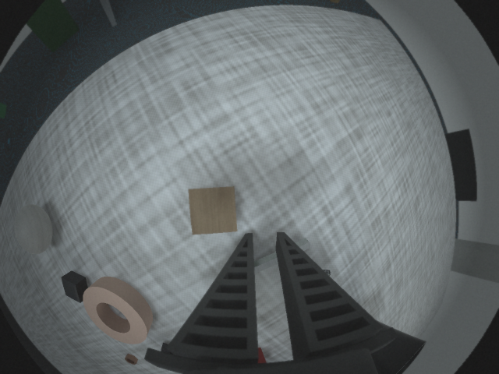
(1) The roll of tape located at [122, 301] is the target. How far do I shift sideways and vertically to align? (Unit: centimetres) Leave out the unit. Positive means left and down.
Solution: +9.9, +3.0
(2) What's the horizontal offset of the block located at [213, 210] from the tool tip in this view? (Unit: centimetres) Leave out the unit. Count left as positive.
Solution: +2.9
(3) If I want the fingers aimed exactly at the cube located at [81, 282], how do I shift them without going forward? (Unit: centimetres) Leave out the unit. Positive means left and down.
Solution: +15.1, +2.9
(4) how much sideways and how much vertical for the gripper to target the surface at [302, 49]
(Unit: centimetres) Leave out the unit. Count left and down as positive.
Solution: -4.5, -15.9
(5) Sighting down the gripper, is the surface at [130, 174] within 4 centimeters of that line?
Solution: no
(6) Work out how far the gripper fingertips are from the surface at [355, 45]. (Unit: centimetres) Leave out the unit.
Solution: 27.7
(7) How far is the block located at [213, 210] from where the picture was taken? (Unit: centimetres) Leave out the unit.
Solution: 8.8
